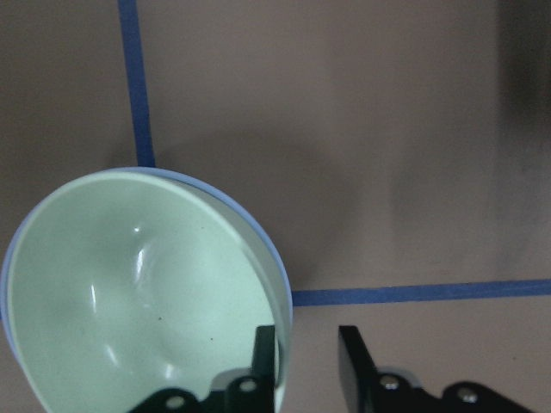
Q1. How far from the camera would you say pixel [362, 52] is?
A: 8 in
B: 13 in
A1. A

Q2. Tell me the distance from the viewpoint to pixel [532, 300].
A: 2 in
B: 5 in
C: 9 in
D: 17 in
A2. C

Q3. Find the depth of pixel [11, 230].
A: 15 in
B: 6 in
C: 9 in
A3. C

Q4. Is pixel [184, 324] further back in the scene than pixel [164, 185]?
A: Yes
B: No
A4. A

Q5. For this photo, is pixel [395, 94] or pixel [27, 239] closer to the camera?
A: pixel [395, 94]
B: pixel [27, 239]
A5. B

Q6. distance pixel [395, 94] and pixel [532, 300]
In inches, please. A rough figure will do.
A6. 6 in.

